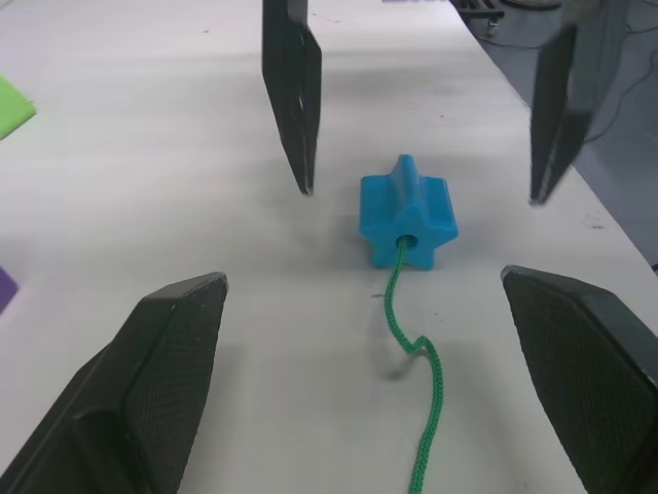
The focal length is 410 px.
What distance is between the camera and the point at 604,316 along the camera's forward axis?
0.068m

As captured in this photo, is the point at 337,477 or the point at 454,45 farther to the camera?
the point at 454,45

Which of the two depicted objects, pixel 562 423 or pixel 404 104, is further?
pixel 404 104

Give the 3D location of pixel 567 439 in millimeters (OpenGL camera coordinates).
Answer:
(44, -36, -75)

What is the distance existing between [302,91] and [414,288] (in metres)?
0.076

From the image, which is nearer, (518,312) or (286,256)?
(518,312)

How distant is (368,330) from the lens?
13.1cm

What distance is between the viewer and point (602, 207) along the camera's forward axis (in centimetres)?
17.3

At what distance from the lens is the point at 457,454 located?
10.5 centimetres

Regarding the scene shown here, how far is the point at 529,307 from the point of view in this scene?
0.089 m

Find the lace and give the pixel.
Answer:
[438,393]

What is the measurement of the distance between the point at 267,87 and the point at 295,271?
0.206 feet

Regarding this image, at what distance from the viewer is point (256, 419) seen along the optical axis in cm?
11.2

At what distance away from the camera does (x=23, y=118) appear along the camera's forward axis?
23.1 cm

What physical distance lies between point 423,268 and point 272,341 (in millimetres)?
59

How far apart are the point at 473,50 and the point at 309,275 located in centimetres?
22.9

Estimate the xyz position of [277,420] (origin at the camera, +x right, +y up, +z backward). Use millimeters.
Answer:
(-15, -48, -112)

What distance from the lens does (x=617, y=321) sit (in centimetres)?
6.6
